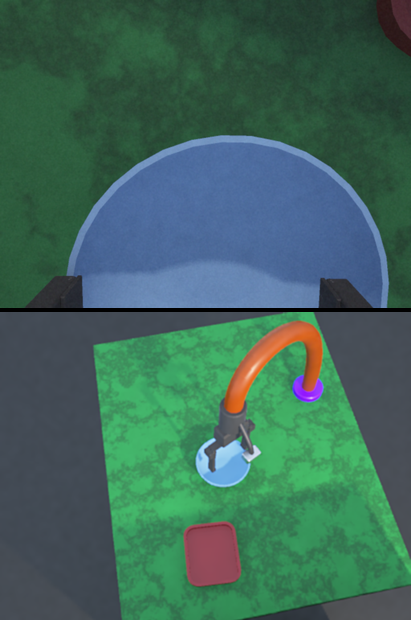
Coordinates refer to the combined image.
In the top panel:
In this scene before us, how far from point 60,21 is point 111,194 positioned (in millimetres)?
107

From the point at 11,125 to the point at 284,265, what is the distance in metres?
0.181

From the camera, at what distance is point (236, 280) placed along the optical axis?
0.584ft

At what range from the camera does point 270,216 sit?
0.573ft

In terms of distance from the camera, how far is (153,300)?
0.564ft

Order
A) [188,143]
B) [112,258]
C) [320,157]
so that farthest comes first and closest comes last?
[320,157] → [112,258] → [188,143]

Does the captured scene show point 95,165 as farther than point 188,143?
Yes

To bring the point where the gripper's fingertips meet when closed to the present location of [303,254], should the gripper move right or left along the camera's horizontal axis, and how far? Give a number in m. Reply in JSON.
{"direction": "right", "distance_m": 0.060}

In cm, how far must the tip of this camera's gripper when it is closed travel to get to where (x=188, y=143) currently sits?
6.8

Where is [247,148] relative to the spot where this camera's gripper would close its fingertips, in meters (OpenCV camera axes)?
(0.022, -0.066, 0.015)

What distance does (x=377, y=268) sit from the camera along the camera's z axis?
0.140m

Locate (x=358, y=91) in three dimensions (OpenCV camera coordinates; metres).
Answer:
(0.092, -0.037, 0.175)

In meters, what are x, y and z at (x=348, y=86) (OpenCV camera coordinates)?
(0.086, -0.041, 0.175)

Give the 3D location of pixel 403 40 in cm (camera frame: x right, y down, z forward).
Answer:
(11.3, -6.5, 16.6)

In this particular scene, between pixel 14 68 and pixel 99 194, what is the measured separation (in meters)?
0.085

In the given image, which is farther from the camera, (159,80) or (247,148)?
(159,80)

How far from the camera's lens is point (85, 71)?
6.53 inches

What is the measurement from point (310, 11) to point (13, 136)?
0.613 feet

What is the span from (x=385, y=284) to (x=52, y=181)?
0.603ft

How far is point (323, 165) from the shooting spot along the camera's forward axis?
0.430 feet

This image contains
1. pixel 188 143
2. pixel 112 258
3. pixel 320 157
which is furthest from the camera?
pixel 320 157

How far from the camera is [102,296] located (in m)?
0.152

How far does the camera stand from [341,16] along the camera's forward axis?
0.170 metres

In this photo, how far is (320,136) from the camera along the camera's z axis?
177 millimetres

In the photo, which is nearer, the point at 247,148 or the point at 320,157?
the point at 247,148

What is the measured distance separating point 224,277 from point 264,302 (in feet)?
0.098
